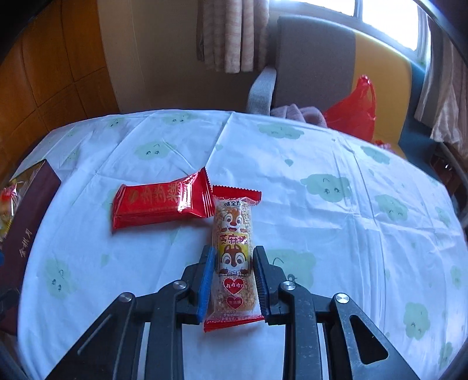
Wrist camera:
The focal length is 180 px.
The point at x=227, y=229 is 3cm above the tabletop.
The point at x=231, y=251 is 3cm above the tabletop.
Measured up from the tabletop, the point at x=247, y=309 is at 2cm.
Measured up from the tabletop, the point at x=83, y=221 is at 0cm.
